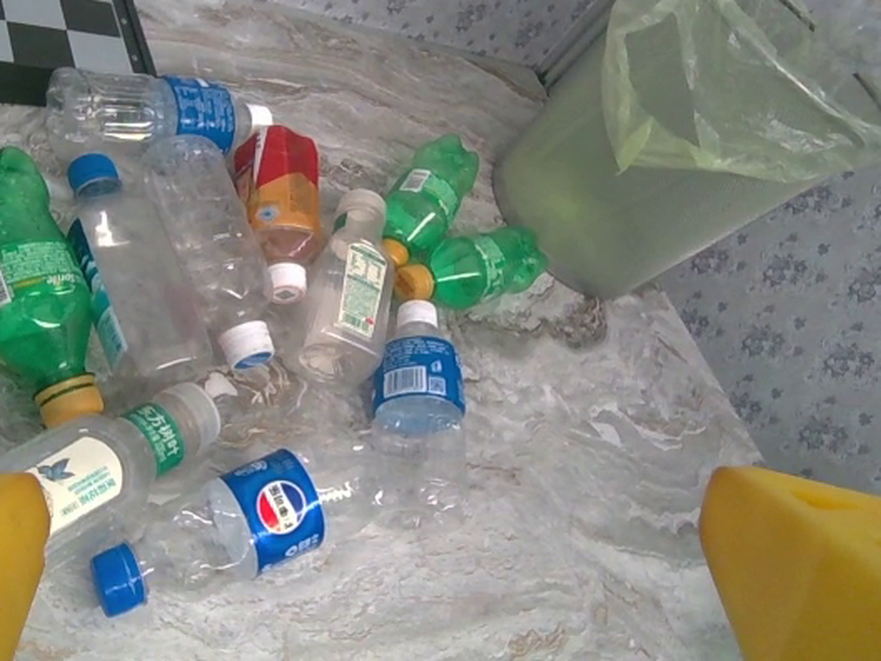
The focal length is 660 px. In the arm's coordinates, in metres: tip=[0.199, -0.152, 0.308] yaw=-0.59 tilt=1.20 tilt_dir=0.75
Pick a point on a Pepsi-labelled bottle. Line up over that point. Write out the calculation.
Pepsi-labelled bottle: pixel (239, 519)
Spot straight below the gripper: below the image
Gap right in the image ≈ 0.063 m
Gap up in the image ≈ 0.077 m
Image right, in the arm's axes = (cos(yaw), sin(yaw)) = (cos(-0.59), sin(-0.59)) = (0.831, -0.556)
Image up, in the arm's axes = (-sin(yaw), cos(yaw)) = (0.556, 0.831)
Move = gap right × image right + gap up × image up = 0.063 × (0.831, -0.556) + 0.077 × (0.556, 0.831) = (0.095, 0.029) m
Target = tip + move = (0.199, -0.152) + (0.095, 0.029) = (0.294, -0.123) m
Distance to move = √(0.095² + 0.029²) = 0.099 m
Lined up to begin with (within 0.02 m)? 0.099 ≥ 0.02, so no
